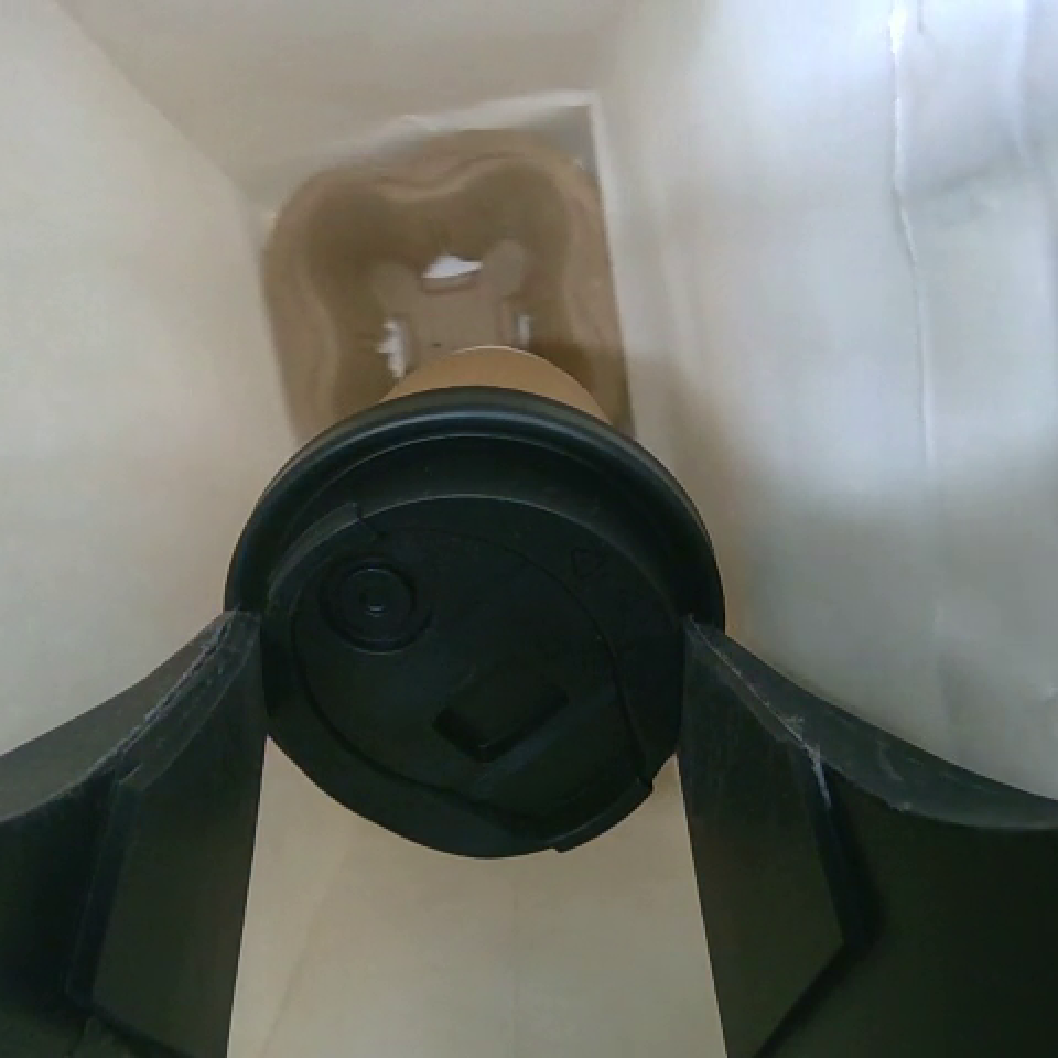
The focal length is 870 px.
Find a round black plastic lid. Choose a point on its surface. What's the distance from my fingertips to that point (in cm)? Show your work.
Where the fingertips would meet: at (476, 640), depth ≈ 14.9 cm
Round black plastic lid: at (477, 571), depth ≈ 13.6 cm
Ahead = object depth - fingertip depth = 13.6 - 14.9 = -1.3 cm
Right of the fingertips ≈ 0.0 cm
Down from the fingertips ≈ -1.2 cm
Straight-line distance = sqrt(ahead^2 + right^2 + down^2) = sqrt((-1.3)^2 + 0.0^2 + (-1.2)^2) = 1.8 cm
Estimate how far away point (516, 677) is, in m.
0.145
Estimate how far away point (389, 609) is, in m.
0.140
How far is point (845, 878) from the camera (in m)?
0.076
